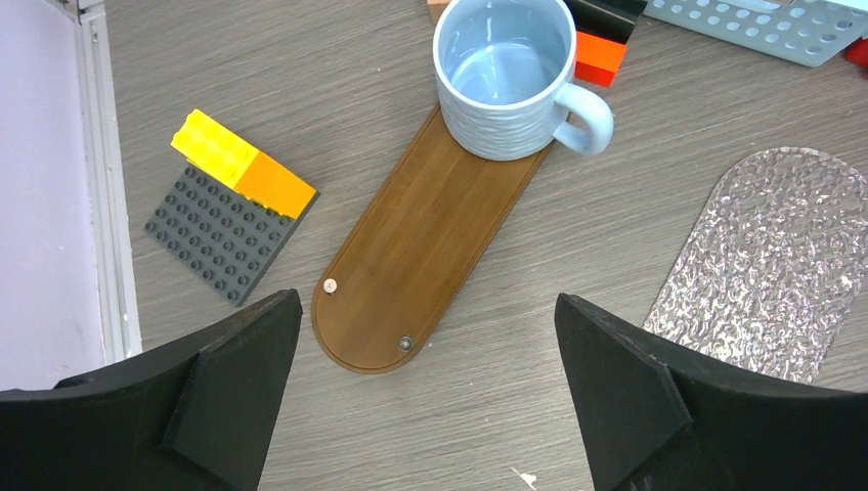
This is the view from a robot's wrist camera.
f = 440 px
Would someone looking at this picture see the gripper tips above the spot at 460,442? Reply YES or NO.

YES

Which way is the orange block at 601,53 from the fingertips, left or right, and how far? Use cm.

14 centimetres to the right

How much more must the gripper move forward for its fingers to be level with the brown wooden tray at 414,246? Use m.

0.15 metres

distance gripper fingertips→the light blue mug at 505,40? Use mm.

274 millimetres

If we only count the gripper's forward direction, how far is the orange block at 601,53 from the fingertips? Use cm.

27 centimetres

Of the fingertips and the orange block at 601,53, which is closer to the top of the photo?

the orange block at 601,53

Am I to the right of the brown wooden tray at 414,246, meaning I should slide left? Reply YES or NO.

YES

